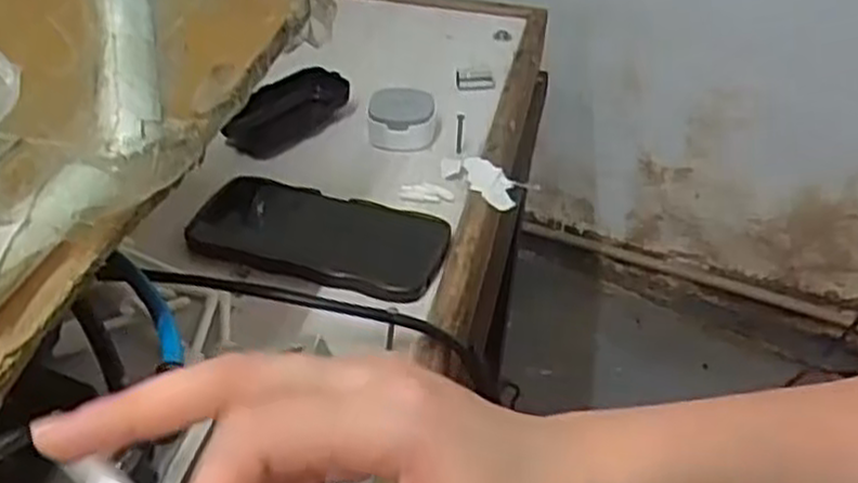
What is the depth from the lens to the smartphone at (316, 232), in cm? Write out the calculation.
Opposite edges: (198, 210), (440, 267)
Physical size parallel to the image plane ~ 16.8 cm
Size in pixels = sqrt((440 - 198)**2 + (267 - 210)**2) = 249 px
Focal length ~ 840 px
Distance = focal length * physical size / size in pixels = 840 * 16.8 / 249 = 56.7 cm
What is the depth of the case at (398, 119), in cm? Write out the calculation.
Opposite edges: (368, 121), (437, 121)
Physical size parallel to the image plane ~ 5.6 cm
Size in pixels = 437 - 368 = 69 px
Distance = focal length * physical size / size in pixels = 840 * 5.6 / 69 = 68.2 cm
